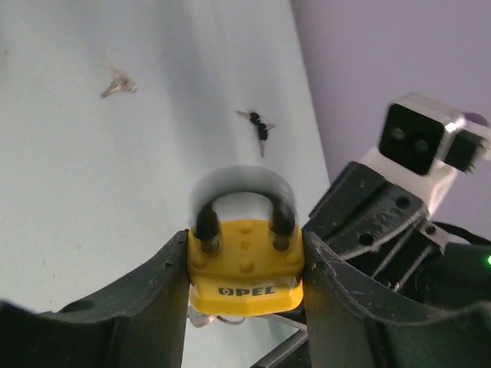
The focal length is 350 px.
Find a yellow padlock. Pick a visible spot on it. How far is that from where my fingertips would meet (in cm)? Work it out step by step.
Where the fingertips would meet: pixel (250, 242), depth: about 14.9 cm
Yellow padlock: pixel (245, 256), depth: about 13.0 cm
Forward = object depth - fingertip depth = 13.0 - 14.9 = -1.9 cm
Right of the fingertips: about -0.2 cm
Down from the fingertips: about 0.3 cm
Total distance = sqrt(forward^2 + right^2 + down^2) = sqrt((-1.9)^2 + (-0.2)^2 + 0.3^2) = 1.9 cm
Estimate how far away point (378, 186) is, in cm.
21.7
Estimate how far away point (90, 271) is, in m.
0.385
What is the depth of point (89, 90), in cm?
41.4
